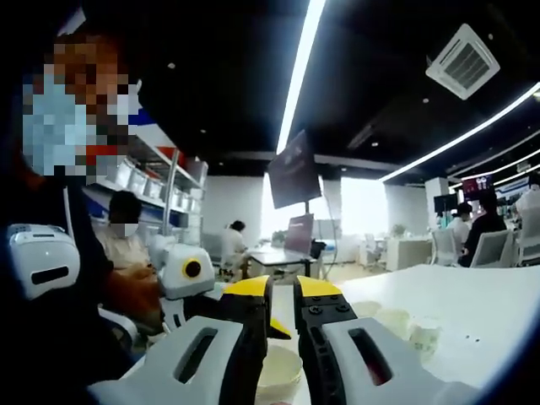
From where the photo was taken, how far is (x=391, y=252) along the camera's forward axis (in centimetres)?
336.3

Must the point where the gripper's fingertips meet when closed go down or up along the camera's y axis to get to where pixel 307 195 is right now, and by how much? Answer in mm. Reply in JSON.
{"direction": "up", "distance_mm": 62}

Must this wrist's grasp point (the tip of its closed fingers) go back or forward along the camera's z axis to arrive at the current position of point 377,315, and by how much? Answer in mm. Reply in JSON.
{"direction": "forward", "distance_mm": 127}

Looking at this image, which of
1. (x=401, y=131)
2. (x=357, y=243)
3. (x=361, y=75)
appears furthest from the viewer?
(x=357, y=243)

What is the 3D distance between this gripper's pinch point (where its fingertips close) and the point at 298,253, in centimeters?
92.3

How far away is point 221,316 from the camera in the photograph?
0.062 m

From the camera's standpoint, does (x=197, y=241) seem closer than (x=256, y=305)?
No

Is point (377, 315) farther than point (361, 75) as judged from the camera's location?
No

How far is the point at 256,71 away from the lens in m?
1.800

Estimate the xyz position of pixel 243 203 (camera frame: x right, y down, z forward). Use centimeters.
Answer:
(-104.4, 19.5, 484.0)

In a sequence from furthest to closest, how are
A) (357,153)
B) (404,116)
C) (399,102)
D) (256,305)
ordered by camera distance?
(357,153)
(404,116)
(399,102)
(256,305)

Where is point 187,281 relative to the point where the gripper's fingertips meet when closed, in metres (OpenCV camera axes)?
(-0.126, 0.049, 0.052)

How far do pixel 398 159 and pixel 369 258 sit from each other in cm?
274.8

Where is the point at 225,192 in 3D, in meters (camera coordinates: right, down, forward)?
(-1.571, -0.110, 4.877)

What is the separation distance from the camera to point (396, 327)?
0.199 m

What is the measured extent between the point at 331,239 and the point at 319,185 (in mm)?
4234

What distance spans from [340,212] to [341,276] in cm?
202.1

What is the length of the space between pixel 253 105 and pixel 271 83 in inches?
21.25

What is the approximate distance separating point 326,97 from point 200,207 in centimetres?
306.8

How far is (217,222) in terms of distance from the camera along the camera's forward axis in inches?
182.12

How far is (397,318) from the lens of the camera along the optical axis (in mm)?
220

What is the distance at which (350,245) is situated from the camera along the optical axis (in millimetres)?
4636

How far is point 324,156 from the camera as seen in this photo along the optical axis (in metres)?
4.278

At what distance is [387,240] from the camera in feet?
11.922

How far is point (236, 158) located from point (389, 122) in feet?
11.347

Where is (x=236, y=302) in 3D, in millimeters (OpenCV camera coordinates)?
(-22, 53, 75)

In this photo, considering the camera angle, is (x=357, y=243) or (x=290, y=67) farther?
(x=357, y=243)
